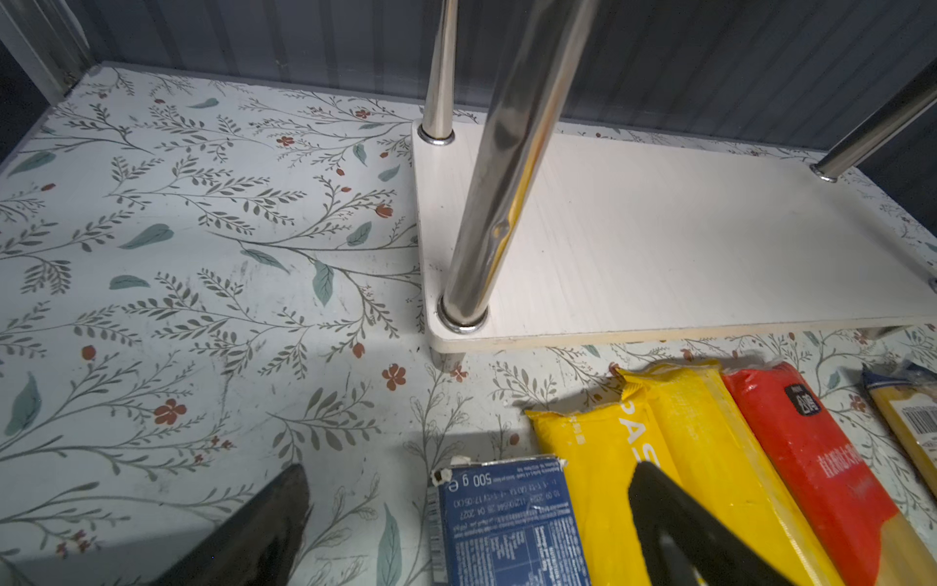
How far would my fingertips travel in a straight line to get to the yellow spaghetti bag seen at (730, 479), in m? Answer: approx. 0.205 meters
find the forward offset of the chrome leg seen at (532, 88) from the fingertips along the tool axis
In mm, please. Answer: approx. 39 millimeters
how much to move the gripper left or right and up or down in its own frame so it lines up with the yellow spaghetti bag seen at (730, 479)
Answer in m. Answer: right 0.164 meters, down 0.101 meters
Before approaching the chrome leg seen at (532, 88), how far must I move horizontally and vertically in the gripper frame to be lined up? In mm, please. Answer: right 17 millimeters, up 94 millimeters
